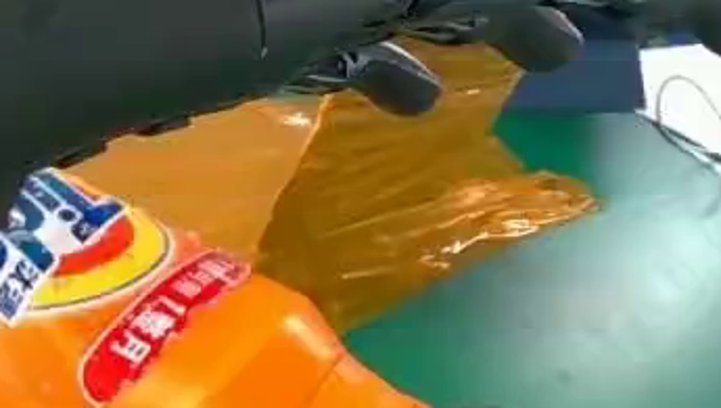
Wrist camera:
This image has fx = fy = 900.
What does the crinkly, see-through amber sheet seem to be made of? Thin plastic film
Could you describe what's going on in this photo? A close-up view shows a shiny orange item with a colourful label at the lower left, next to a crinkled, see-through amber sheet. Dark gripper parts reach across the top, and a smooth green surface lies underneath. A white patch with a thin dark cable is visible at the upper right.
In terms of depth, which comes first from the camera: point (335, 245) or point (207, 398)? point (207, 398)
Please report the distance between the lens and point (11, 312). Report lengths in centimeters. 21.9
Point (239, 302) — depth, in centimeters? 22.1
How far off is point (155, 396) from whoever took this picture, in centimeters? 20.5
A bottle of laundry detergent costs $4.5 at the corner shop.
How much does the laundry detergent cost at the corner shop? $4.5
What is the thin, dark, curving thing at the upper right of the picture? It looks like a thin cable or wire.
